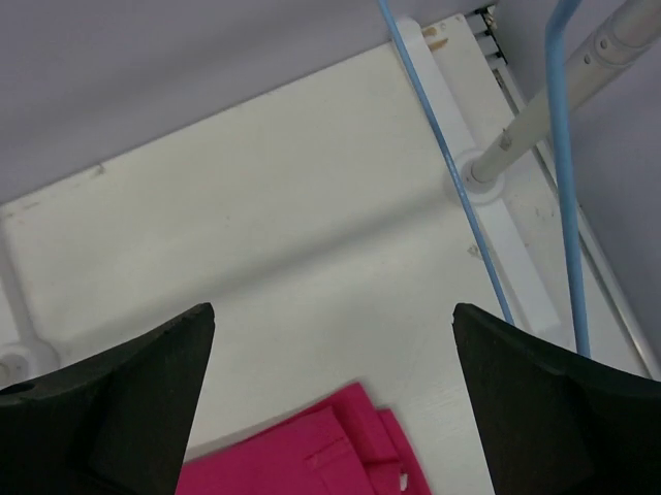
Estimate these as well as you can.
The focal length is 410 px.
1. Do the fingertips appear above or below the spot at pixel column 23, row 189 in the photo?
The fingertips appear below the spot at pixel column 23, row 189 in the photo.
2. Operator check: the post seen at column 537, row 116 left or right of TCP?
The post seen at column 537, row 116? right.
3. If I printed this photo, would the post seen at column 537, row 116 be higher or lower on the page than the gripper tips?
In the photo, the post seen at column 537, row 116 appears higher than the gripper tips.
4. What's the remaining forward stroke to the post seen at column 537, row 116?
5.7 in ahead.
